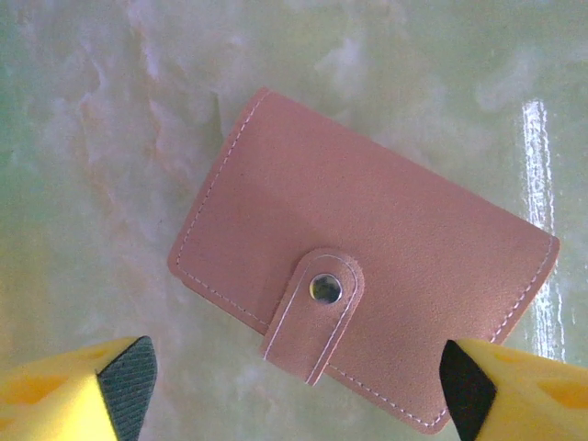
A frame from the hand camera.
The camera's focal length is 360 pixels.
Query: For a two-finger grasp, how wide is the silver snap, in cm?
Result: About 1.0 centimeters
Query: distance the silver snap at (325, 287) and the card holder at (358, 259)
(in cm)
Result: About 1.3 centimeters
